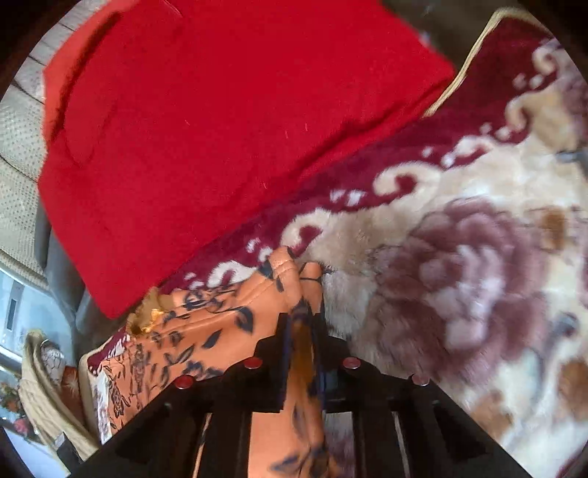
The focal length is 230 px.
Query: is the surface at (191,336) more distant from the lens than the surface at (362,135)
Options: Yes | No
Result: No
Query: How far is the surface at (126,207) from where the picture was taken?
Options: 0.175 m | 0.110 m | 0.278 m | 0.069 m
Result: 0.278 m
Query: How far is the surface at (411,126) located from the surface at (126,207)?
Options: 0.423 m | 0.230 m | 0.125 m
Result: 0.423 m
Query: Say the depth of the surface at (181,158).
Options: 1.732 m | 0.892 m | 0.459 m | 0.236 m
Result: 0.236 m
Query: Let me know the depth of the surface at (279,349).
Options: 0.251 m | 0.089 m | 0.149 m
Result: 0.089 m
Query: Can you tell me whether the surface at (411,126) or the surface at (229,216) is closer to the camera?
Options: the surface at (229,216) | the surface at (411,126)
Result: the surface at (411,126)
